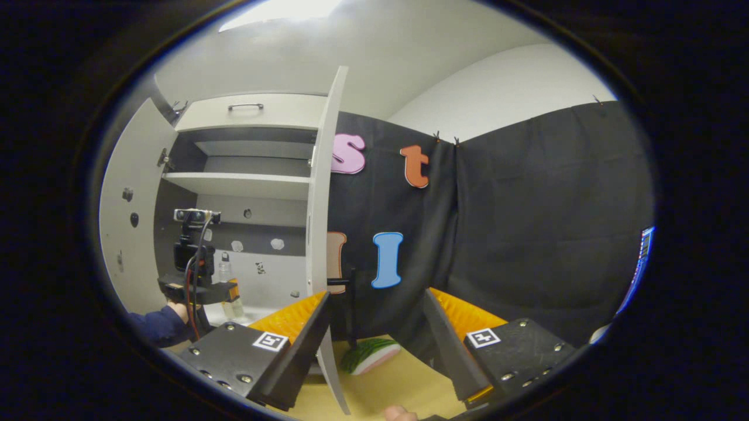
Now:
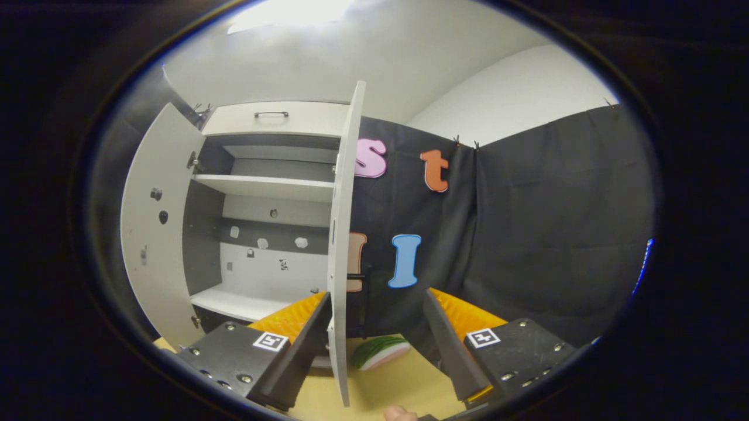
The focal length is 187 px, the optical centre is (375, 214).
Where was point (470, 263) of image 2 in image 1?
[454, 260]
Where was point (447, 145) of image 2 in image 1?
[427, 140]
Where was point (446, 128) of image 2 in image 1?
[426, 124]
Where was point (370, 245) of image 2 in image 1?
[350, 244]
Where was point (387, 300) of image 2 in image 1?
[372, 300]
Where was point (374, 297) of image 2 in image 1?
[360, 298]
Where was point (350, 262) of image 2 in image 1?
[329, 262]
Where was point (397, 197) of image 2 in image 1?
[376, 194]
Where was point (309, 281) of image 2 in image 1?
[287, 285]
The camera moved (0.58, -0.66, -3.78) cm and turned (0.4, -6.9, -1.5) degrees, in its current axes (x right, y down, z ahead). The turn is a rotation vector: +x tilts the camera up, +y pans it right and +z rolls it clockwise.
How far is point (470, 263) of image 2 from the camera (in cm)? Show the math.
In image 1: (454, 260)
Lens distortion: too large to triangulate
Depth by eye: about 91.0 cm
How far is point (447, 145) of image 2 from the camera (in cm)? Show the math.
In image 1: (427, 140)
Lens distortion: too large to triangulate
Depth by eye: about 101.4 cm
